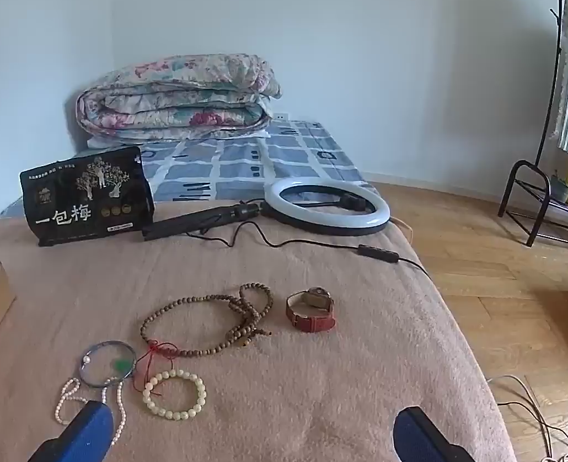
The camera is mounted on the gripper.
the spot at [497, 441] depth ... 26.2 cm.
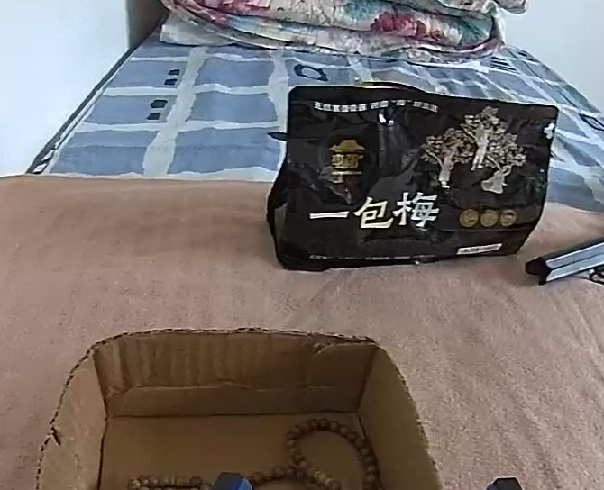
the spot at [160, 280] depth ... 42.3 cm.
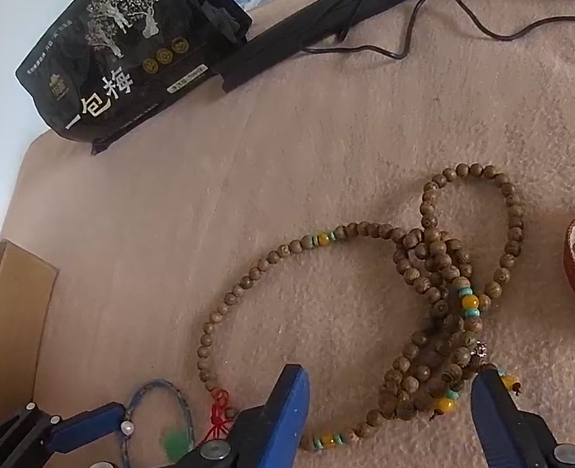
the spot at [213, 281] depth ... 22.4 cm.
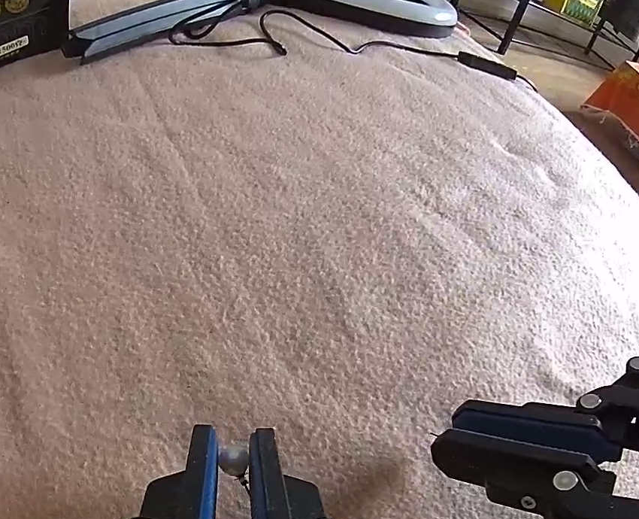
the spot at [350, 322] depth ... 18.3 cm.
